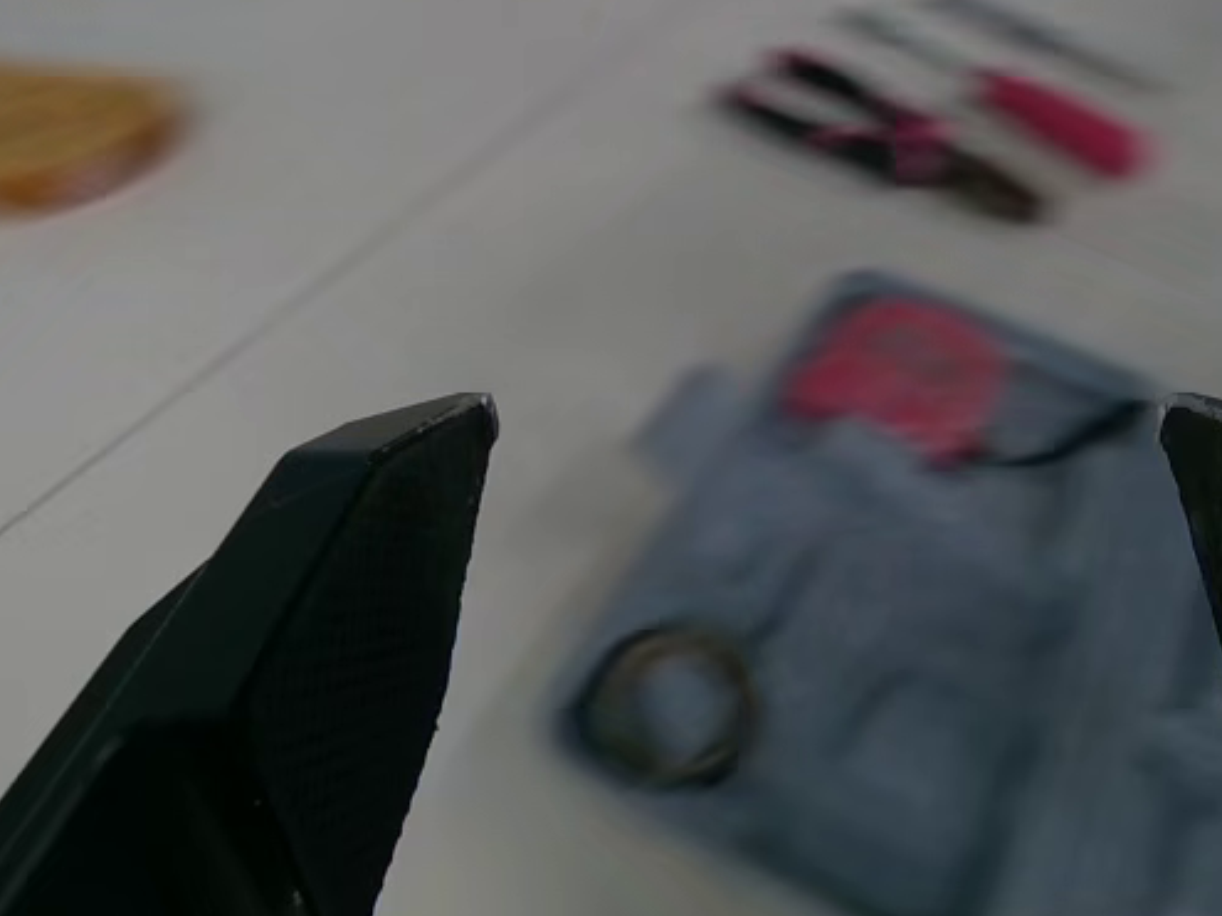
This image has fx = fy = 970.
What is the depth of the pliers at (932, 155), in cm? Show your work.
Actual size ≈ 15.3 cm
Edges: (753, 76), (1042, 205)
Size in the image = sqrt((1042 - 753)^2 + (205 - 76)^2) = 316 px
Distance from the camera = focal length * actual size / size in the image = 970 * 15.3 / 316 = 47.0 cm
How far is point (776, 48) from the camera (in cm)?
49.4
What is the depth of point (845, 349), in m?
0.33
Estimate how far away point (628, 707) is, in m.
0.25
